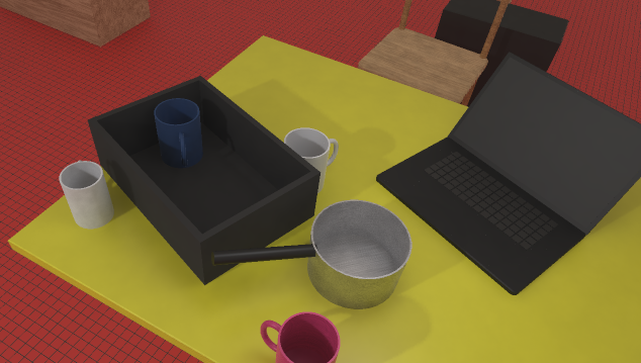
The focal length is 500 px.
The pot near (348,249) is how far from the camera? Tell me briefly.
Answer:
Approximately 93.0 centimetres.
need distance the mug near (179,134) to the laptop near (525,172)
Tell me briefly.
Answer:
roughly 72.5 centimetres
Depth to the laptop near (525,172), please. Answer in a sentence.
Answer:
I'd estimate 108.9 centimetres.
distance camera the mug near (179,134)
Tell me briefly.
Answer:
Looks like 96.0 centimetres.
what depth is the surface at (233,190) at
Tell me briefly.
Answer:
Estimated at 100.5 centimetres.
In this picture, how far from the camera is the surface at (497,201)? Tell me briefly.
Answer:
Depth: 105.2 centimetres.
Find the depth of the surface at (560,242). Tell me briefly.
Answer:
Looks like 99.2 centimetres.
Could you figure out which of the surface at (140,59) and the surface at (357,235) is farther away? Tell me briefly.
Answer:
Probably the surface at (140,59).
